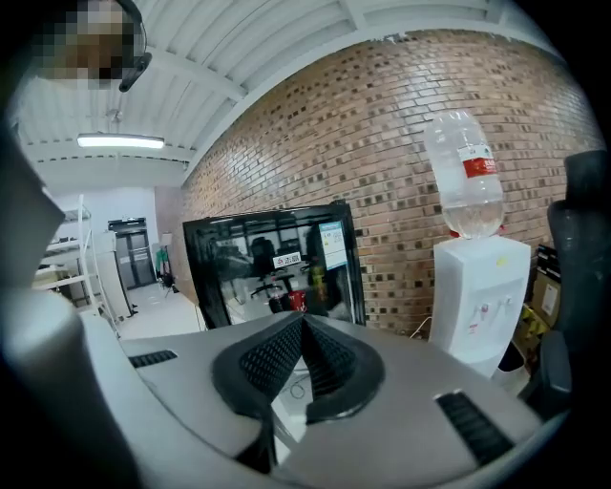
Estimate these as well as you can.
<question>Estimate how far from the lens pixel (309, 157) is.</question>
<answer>96 cm</answer>
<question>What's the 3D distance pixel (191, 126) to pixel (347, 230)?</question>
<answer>279 cm</answer>
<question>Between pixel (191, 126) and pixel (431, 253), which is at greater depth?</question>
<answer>pixel (191, 126)</answer>
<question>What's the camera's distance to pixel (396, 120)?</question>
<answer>63 cm</answer>
